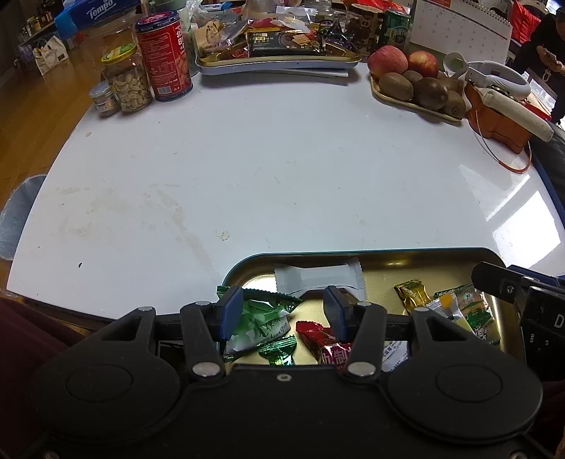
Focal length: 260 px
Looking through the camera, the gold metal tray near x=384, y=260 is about 25 cm away.
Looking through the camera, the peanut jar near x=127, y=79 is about 33 cm away.
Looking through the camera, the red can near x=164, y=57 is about 32 cm away.
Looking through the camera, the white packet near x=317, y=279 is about 23 cm away.
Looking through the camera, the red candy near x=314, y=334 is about 20 cm away.
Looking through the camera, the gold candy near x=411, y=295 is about 23 cm away.
